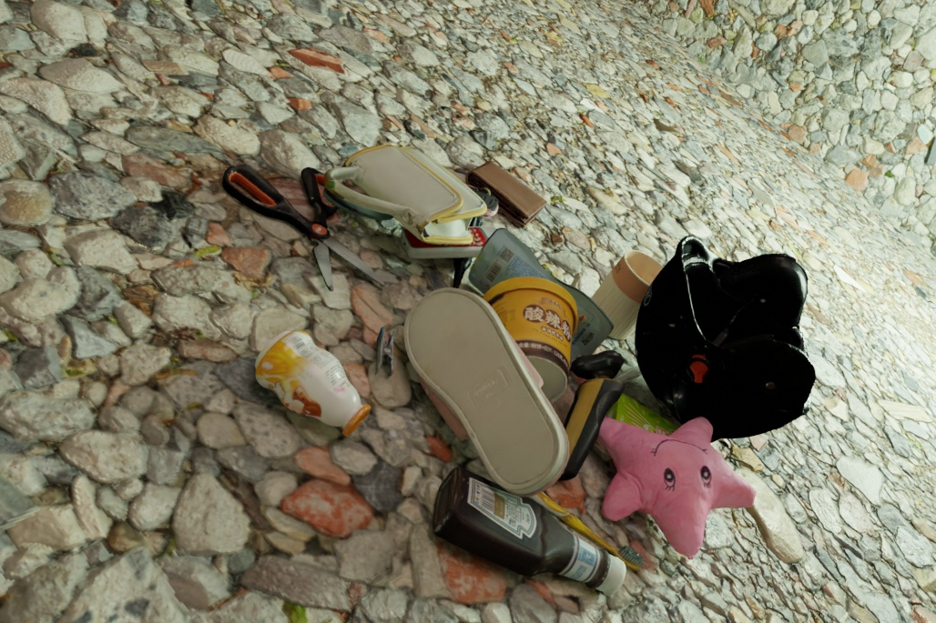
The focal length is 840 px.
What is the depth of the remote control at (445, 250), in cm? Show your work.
Opposite edges: (402, 246), (486, 242)
Actual size parallel to the image plane ≈ 10.9 cm
Apparent size = √((486 - 402)² + (246 - 242)²) = 84 px
Depth = focal length × actual size / apparent size = 840 × 10.9 / 84 = 109.0 cm
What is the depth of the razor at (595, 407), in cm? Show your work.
Opposite edges: (587, 354), (575, 476)
Actual size parallel to the image plane ≈ 13.7 cm
Apparent size = √((587 - 575)² + (476 - 354)²) = 123 px
Depth = focal length × actual size / apparent size = 840 × 13.7 / 123 = 93.6 cm
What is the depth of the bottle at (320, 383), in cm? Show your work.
Opposite edges: (268, 346), (359, 426)
Actual size parallel to the image plane ≈ 11.2 cm
Apparent size = √((359 - 268)² + (426 - 346)²) = 121 px
Depth = focal length × actual size / apparent size = 840 × 11.2 / 121 = 77.8 cm
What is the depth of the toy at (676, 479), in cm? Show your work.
Opposite edges: (604, 495), (755, 495)
Actual size parallel to the image plane ≈ 17.0 cm
Apparent size = 755 - 604 = 151 px
Depth = focal length × actual size / apparent size = 840 × 17.0 / 151 = 94.6 cm
